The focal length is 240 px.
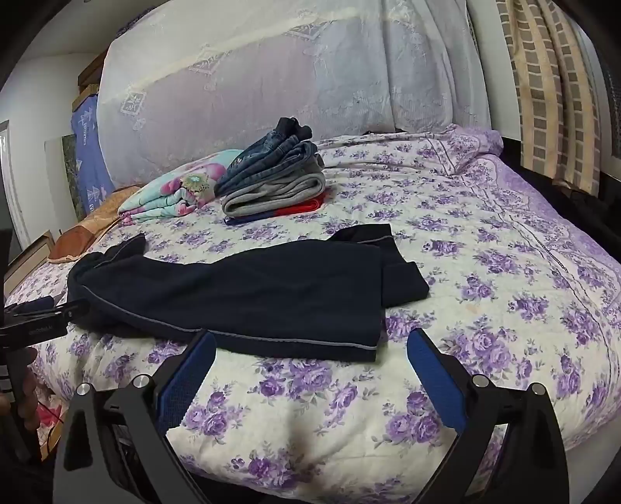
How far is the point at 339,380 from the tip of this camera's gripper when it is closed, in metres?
0.082

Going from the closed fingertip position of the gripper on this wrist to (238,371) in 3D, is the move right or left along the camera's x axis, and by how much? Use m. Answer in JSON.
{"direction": "left", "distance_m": 0.068}

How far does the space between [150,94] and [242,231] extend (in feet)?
3.318

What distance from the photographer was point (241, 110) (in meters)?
0.835

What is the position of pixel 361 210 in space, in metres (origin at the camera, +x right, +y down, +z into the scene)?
(0.104, -0.111, 0.485)

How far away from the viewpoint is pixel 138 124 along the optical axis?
815mm

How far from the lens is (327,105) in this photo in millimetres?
773

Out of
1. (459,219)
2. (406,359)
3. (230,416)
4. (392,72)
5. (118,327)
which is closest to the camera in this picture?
(230,416)

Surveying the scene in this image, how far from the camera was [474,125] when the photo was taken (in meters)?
0.684

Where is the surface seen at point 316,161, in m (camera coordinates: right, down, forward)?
(0.012, -0.240, 0.524)

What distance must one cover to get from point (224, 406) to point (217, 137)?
1.065 m

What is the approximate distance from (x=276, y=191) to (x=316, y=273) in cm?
30.5

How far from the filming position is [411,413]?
0.144 m

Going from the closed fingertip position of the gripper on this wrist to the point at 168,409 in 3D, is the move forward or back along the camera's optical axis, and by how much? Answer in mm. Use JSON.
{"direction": "back", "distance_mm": 69}

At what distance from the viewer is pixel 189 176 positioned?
63.2cm

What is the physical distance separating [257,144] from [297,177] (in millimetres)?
176

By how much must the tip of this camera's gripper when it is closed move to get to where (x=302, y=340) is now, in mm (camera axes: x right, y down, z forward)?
(-9, 29, 68)

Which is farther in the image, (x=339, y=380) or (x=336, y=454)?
(x=339, y=380)

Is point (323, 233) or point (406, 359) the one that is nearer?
point (406, 359)

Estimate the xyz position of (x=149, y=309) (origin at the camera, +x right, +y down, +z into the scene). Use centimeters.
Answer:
(-20.2, 5.7, 24.3)

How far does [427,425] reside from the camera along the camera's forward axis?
0.132 metres

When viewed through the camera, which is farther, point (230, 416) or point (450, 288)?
point (450, 288)

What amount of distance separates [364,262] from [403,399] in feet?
0.536

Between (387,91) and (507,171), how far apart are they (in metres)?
0.511

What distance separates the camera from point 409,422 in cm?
13.8

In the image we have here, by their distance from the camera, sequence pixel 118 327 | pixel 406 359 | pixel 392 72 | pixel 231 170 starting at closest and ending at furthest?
pixel 406 359, pixel 118 327, pixel 231 170, pixel 392 72

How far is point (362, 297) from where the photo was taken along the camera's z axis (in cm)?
24.1
